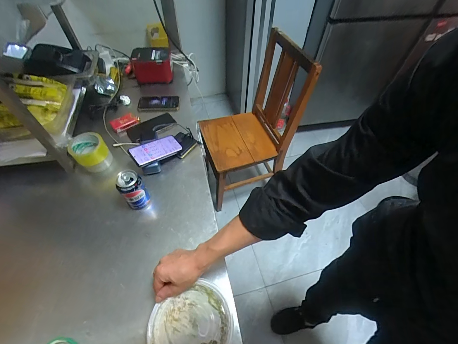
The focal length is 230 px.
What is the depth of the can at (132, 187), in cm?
63.6
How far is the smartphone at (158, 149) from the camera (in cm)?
74.0
